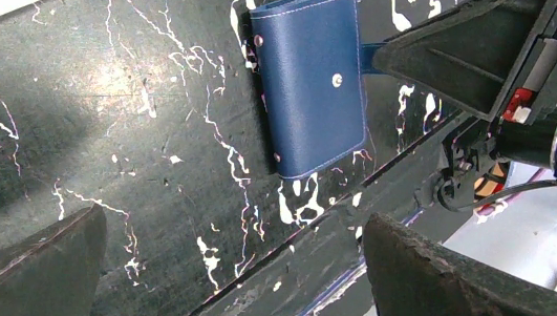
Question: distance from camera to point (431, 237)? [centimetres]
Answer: roughly 46.4 centimetres

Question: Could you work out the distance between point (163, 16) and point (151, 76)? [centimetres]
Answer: roughly 3.0 centimetres

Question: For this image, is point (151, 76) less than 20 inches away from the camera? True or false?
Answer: true

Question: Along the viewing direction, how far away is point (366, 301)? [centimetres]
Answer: roughly 40.9 centimetres

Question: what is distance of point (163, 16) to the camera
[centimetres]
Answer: roughly 21.9 centimetres

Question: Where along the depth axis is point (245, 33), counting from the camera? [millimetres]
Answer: roughly 256 millimetres

